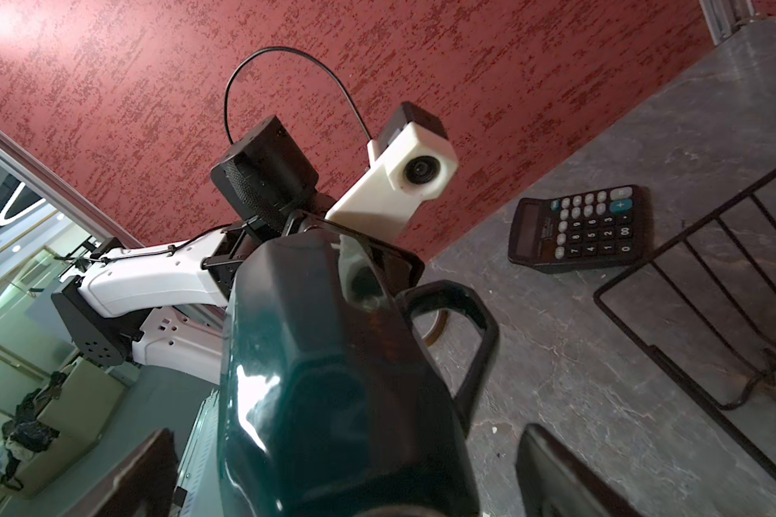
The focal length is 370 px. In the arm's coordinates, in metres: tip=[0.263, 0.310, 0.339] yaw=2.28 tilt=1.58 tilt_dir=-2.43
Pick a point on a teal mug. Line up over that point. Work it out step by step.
Teal mug: pixel (345, 469)
Where the gripper would land: (337, 448)
Gap right in the image ≈ 0.006 m
Gap up in the image ≈ -0.009 m
Image right, in the arm's axes = (cos(yaw), sin(yaw)) = (cos(2.28), sin(2.28)) = (-0.651, 0.759)
Image up, in the arm's axes = (-sin(yaw), cos(yaw)) = (-0.759, -0.651)
Move = gap right * image right + gap up * image up = 0.006 * (-0.651, 0.759) + (-0.009) * (-0.759, -0.651) = (0.003, 0.010) m
Target = tip + move = (0.263, 0.310) + (0.003, 0.010) = (0.266, 0.320) m
Length of the move = sqrt(0.003^2 + 0.010^2) = 0.010 m
Lined up to begin with (within 0.02 m)? 0.010 < 0.02, so yes
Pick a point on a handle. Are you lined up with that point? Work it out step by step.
Handle: pixel (466, 297)
Where the gripper would land: (337, 448)
Gap right in the image ≈ 0.038 m
Gap up in the image ≈ 0.081 m
Image right, in the arm's axes = (cos(yaw), sin(yaw)) = (cos(2.28), sin(2.28)) = (-0.651, 0.759)
Image up, in the arm's axes = (-sin(yaw), cos(yaw)) = (-0.759, -0.651)
Move = gap right * image right + gap up * image up = 0.038 * (-0.651, 0.759) + 0.081 * (-0.759, -0.651) = (-0.086, -0.024) m
Target = tip + move = (0.263, 0.310) + (-0.086, -0.024) = (0.177, 0.286) m
Length of the move = sqrt((-0.086)^2 + (-0.024)^2) = 0.089 m
Lined up (within 0.02 m)? 0.089 >= 0.02, so no
